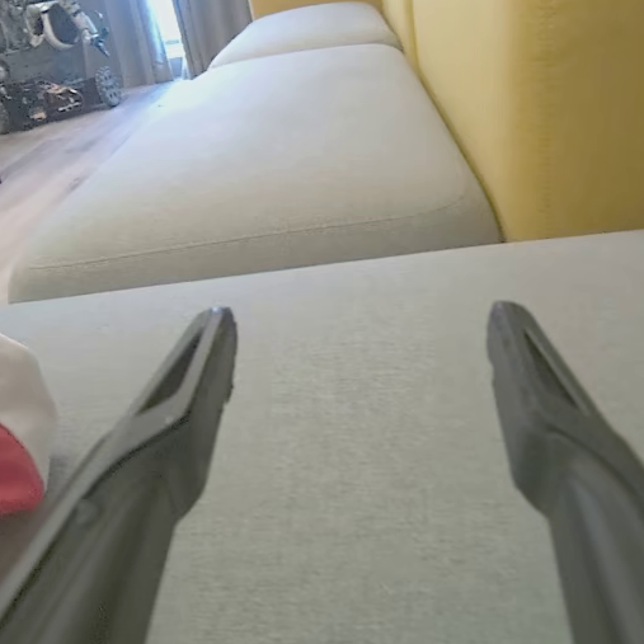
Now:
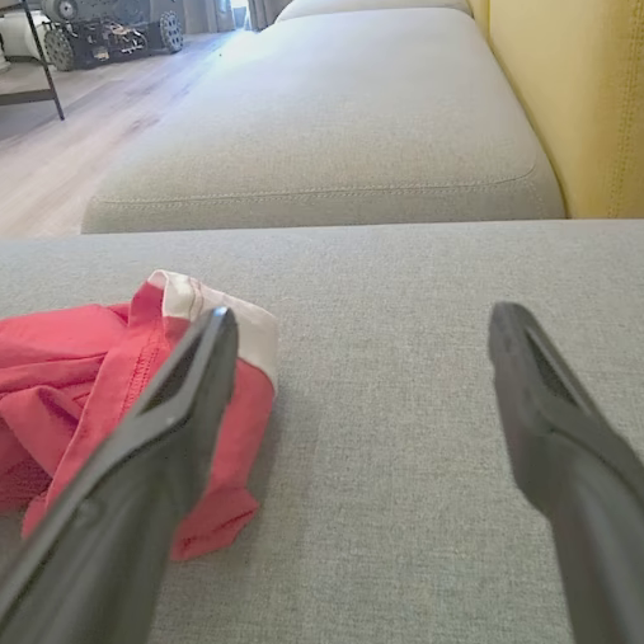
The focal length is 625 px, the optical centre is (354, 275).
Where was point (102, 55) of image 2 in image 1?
[38, 115]
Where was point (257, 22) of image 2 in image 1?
[194, 70]
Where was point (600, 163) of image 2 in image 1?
[526, 184]
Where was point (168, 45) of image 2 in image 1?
[106, 99]
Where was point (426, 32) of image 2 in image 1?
[354, 68]
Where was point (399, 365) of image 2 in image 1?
[321, 417]
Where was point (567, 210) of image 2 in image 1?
[501, 233]
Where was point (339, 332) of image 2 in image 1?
[260, 387]
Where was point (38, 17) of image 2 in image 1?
out of view
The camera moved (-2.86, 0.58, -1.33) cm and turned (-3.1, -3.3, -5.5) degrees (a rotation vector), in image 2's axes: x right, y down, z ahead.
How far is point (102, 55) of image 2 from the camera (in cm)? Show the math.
Same point in image 1: (38, 115)
Lens distortion: small
Without the rotation = (38, 115) rotated by (3.1, 3.3, 5.5) degrees = (95, 55)
Disparity in x = 95 - 102 = -7 px, too small to triangulate
Depth by eye ≈ 326.2 cm
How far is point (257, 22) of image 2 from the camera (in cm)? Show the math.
Same point in image 1: (194, 70)
Lens distortion: small
Without the rotation = (194, 70) rotated by (3.1, 3.3, 5.5) degrees = (251, 22)
Disparity in x = 251 - 257 = -6 px, too small to triangulate
Depth by eye ≈ 378.5 cm
